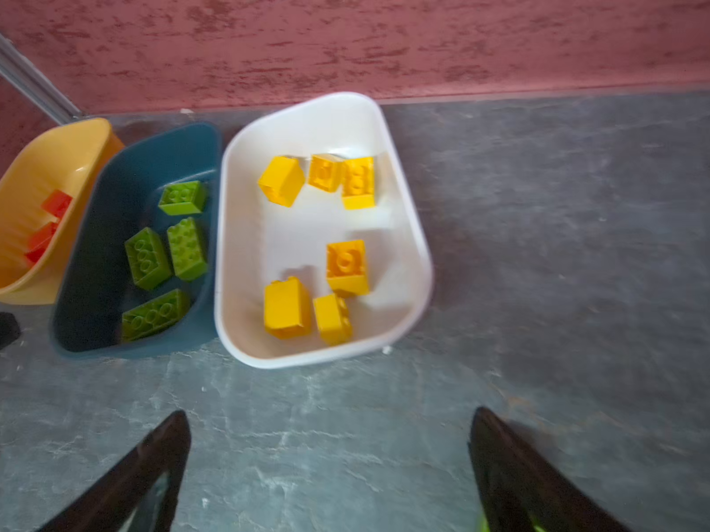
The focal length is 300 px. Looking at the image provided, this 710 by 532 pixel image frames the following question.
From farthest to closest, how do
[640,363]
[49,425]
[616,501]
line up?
[49,425], [640,363], [616,501]

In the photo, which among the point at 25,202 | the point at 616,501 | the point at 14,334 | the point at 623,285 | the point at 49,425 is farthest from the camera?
the point at 25,202

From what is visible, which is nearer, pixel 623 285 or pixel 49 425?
pixel 623 285

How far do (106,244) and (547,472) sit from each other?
40.6 cm

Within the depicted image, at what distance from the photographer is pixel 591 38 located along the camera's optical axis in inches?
12.31

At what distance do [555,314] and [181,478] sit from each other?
0.854 feet

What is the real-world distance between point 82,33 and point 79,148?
161 millimetres

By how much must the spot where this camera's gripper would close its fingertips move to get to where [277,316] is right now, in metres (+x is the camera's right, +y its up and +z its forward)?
(-0.055, 0.009, 0.151)

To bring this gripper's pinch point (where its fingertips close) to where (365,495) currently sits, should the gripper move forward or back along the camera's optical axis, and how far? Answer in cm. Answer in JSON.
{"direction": "forward", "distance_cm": 12.2}

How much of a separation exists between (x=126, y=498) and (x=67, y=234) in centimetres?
36.6

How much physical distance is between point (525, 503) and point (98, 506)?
0.307 feet

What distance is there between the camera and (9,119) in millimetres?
472

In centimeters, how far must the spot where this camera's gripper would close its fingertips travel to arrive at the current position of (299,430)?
16.7

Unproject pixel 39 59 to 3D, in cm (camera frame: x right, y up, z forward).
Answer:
(-54.7, 33.6, 45.8)

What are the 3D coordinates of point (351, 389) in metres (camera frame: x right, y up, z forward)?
(-0.004, -0.094, 0.247)

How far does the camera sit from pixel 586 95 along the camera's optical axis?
0.327m

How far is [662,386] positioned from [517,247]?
0.121m

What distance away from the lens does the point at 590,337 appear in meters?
0.237

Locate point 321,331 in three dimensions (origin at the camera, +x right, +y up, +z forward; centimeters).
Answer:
(-2.7, -4.8, 23.6)

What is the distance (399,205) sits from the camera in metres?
0.252

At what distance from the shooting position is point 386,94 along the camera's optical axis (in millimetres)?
402

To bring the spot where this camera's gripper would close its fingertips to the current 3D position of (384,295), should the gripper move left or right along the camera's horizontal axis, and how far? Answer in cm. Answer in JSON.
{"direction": "right", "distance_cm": 3.6}

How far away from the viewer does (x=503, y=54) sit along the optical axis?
0.338 m

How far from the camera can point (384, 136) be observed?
10.41 inches

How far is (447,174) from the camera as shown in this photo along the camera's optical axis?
317 mm

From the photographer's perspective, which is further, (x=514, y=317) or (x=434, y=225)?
(x=434, y=225)
